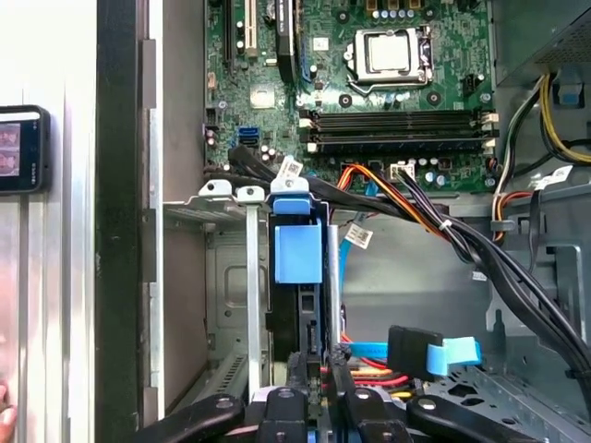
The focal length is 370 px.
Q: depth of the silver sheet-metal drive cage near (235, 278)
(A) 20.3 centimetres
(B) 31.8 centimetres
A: (B) 31.8 centimetres
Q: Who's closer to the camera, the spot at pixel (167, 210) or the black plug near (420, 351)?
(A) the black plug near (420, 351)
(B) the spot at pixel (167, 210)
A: (A) the black plug near (420, 351)
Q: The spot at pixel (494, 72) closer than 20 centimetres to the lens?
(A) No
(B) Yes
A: (A) No
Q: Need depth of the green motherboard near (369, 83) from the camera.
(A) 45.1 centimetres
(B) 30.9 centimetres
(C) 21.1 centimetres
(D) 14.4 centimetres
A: (B) 30.9 centimetres
